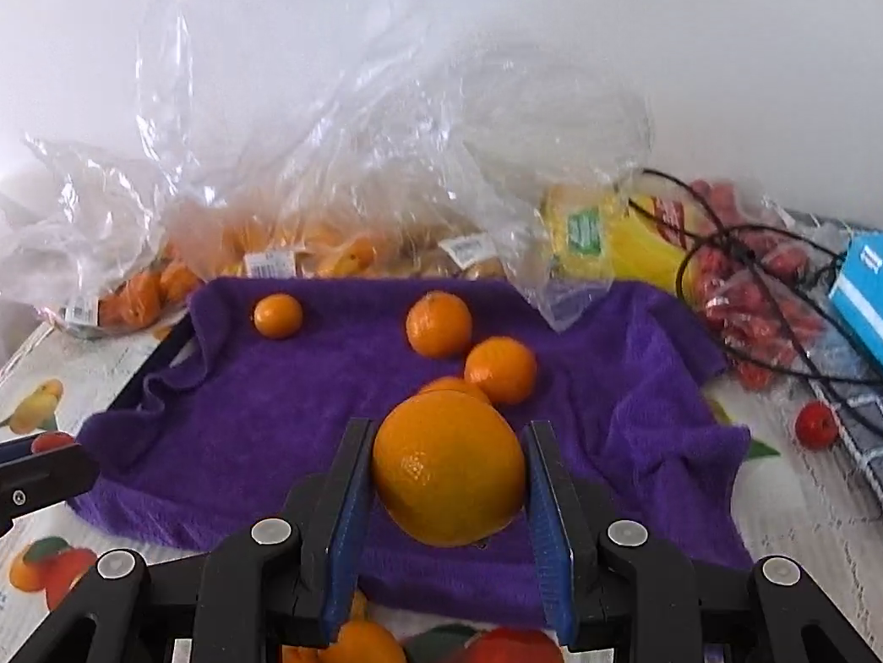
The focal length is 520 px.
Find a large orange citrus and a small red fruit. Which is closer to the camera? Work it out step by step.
Large orange citrus: at (441, 319), depth ≈ 32.1 cm
Small red fruit: at (817, 426), depth ≈ 23.0 cm
Depths: 23.0 < 32.1
Closer to the camera: small red fruit
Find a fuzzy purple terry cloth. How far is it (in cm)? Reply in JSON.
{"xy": [235, 422], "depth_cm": 30.5}
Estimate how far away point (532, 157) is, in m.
0.29
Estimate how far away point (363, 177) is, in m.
0.32
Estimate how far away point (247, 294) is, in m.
0.38
